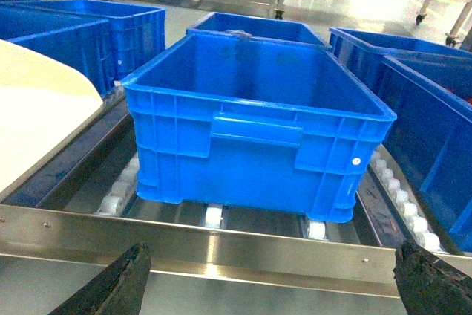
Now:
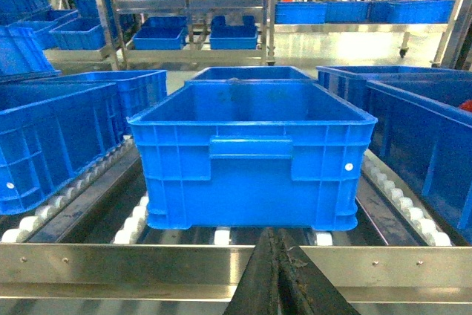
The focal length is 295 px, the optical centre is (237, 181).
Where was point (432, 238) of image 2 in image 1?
[422, 238]
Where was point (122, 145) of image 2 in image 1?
[113, 92]
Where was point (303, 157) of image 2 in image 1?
[310, 146]
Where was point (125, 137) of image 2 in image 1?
[115, 83]
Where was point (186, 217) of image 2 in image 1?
[178, 191]
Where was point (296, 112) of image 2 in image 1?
[303, 80]
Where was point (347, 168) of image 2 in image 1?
[354, 162]
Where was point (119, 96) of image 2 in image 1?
[112, 36]
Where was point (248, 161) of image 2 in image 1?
[252, 143]
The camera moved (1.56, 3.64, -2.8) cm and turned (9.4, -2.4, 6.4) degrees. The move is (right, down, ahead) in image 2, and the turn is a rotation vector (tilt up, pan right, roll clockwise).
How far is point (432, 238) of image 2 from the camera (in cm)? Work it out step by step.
Same point in image 1: (422, 238)
Lens distortion: small
With the camera's turn undone = (422, 238) rotated by (-9.4, 2.4, -6.4) degrees = (456, 269)
Parallax in y = 269 − 238 = 31 px
Pixels from centre = 269 − 181 = 88 px
Depth = (focal length × move down − pixels from centre × move ahead) / parallax = (295 × 3.64 − 88 × (-2.8)) / 31 = (1073.8 − (-246.4)) / 31 = 1320.2 / 31 = 42.6 cm
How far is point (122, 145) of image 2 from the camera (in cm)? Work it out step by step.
Same point in image 1: (113, 92)
Lens distortion: small
With the camera's turn undone = (113, 92) rotated by (-9.4, 2.4, -6.4) degrees = (125, 157)
Parallax in y = 157 − 145 = 12 px
Pixels from centre = 157 − 181 = -24 px
Depth = (focal length × move down − pixels from centre × move ahead) / parallax = (295 × 3.64 − (-24) × (-2.8)) / 12 = (1073.8 − 67.2) / 12 = 1006.6 / 12 = 83.9 cm
